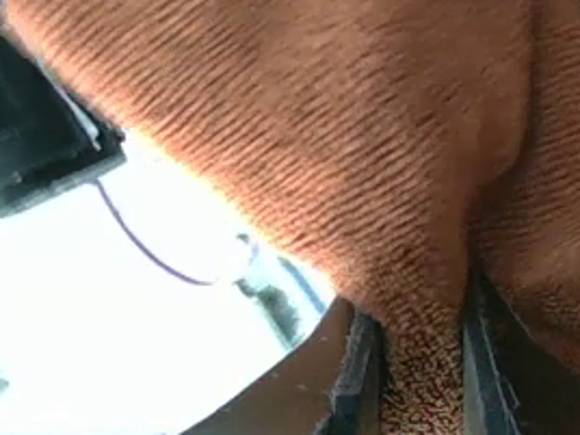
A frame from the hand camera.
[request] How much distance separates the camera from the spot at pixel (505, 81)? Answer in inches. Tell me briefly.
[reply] The depth of the spot at pixel (505, 81) is 4.5 inches.
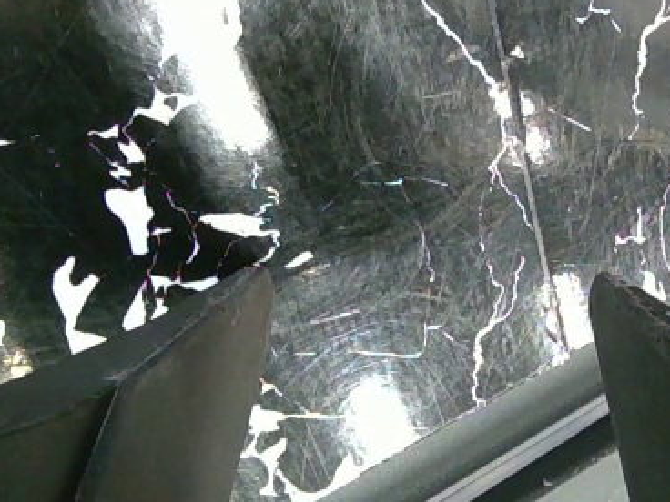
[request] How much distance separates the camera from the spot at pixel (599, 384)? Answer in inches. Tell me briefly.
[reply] The depth of the spot at pixel (599, 384) is 8.8 inches.
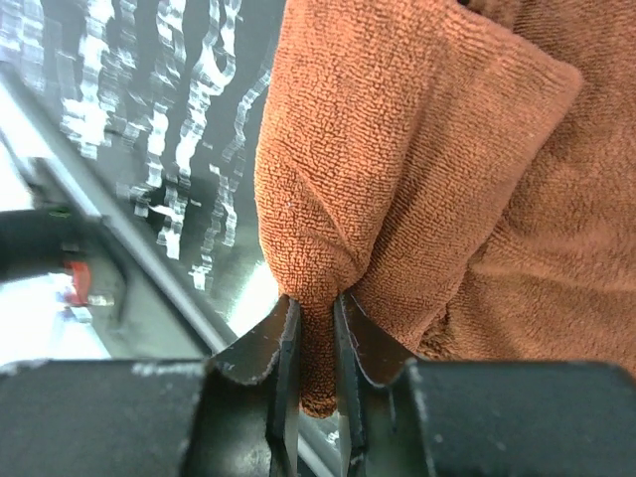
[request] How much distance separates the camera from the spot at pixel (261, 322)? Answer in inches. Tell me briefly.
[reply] The depth of the spot at pixel (261, 322) is 4.1 inches.
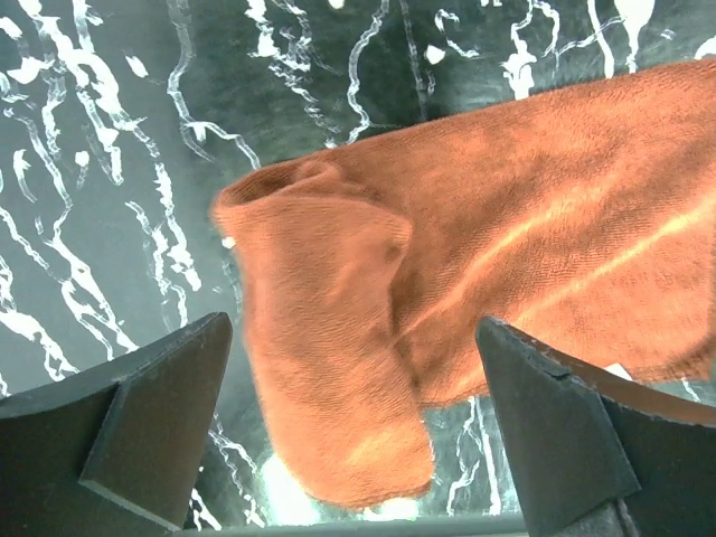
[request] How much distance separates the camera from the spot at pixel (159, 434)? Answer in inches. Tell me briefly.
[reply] The depth of the spot at pixel (159, 434) is 3.8 inches.
